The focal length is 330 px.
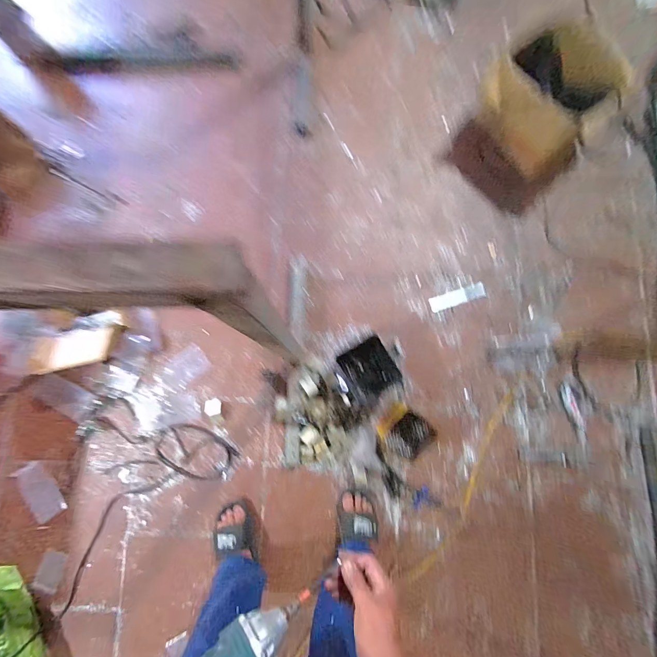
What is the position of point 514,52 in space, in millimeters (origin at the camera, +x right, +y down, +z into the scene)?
(561, -827, 1023)

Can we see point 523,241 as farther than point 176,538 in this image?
Yes

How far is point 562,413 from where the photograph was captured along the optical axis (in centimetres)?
103.0

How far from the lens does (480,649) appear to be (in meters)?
0.948

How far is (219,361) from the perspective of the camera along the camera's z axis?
103.6cm

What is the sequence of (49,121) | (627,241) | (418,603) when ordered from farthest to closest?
1. (49,121)
2. (627,241)
3. (418,603)

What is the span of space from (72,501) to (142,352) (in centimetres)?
49.0

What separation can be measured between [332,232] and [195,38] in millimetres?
918

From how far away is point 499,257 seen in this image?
111.5 cm

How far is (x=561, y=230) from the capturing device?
1253 millimetres

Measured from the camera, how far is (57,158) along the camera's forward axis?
1141mm

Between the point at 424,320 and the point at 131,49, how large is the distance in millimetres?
1441

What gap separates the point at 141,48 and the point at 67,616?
186.8 centimetres

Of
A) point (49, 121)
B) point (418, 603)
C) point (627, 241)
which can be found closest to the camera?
point (418, 603)

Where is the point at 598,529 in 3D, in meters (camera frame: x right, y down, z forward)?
(0.811, 0.604, 0.997)

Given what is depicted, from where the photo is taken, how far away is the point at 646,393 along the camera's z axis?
1.026 m

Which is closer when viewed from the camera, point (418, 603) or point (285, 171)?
point (418, 603)

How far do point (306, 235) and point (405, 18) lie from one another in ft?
2.897

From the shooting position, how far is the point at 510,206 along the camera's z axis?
1144 mm

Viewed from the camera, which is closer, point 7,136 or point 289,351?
point 289,351

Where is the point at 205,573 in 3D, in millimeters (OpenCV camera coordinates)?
(-356, 710, 952)

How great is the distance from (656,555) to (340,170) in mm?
1564

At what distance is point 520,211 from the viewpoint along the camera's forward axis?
1.131 m
